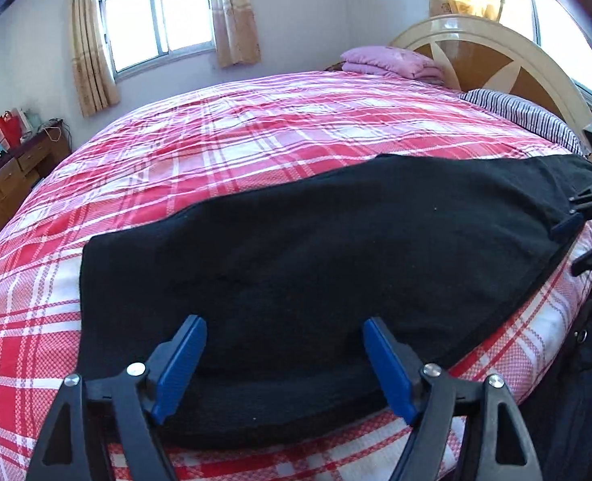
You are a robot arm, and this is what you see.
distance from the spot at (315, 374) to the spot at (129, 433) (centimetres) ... 7.7
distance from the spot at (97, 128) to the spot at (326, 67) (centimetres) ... 223.5
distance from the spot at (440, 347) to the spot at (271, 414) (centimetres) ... 8.4
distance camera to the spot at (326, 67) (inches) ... 77.9
